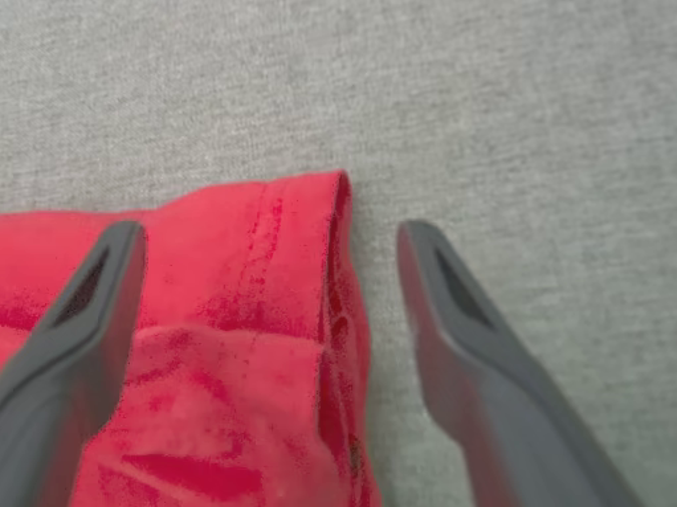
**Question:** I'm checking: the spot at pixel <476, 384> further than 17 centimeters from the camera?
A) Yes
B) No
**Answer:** B

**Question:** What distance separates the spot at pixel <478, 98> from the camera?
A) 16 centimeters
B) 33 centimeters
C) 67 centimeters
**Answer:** A

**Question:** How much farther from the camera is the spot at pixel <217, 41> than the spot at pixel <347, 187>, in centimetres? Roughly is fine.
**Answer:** 3 centimeters

